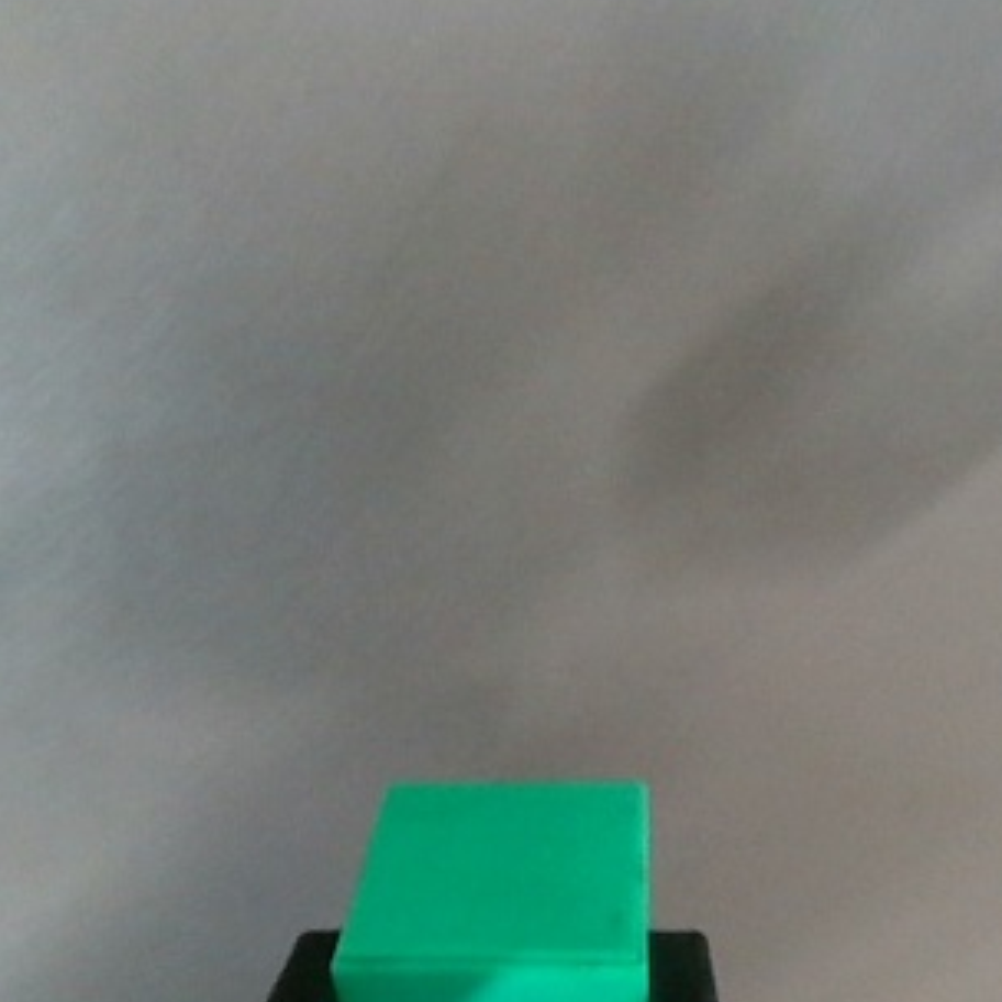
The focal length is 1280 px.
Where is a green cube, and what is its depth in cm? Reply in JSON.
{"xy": [492, 957], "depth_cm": 14.2}
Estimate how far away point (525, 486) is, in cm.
22.9
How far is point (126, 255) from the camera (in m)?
0.207
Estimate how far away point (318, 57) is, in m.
0.193
